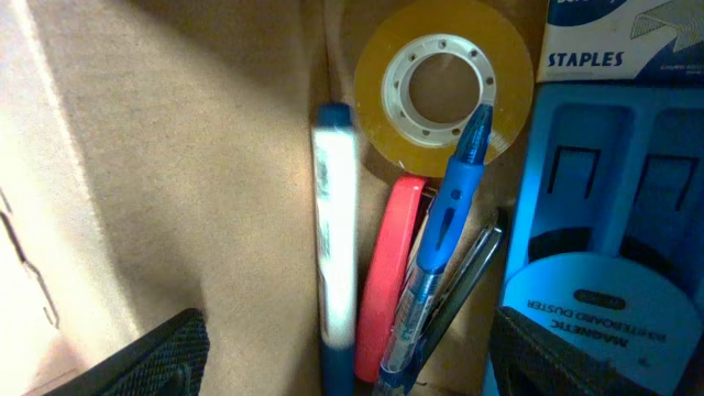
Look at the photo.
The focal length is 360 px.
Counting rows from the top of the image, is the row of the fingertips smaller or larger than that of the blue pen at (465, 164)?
larger
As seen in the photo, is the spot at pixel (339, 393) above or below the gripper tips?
below
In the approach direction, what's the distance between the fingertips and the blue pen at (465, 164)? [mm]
30 mm
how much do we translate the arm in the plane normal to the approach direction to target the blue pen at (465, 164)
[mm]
right 34 mm, then up 34 mm
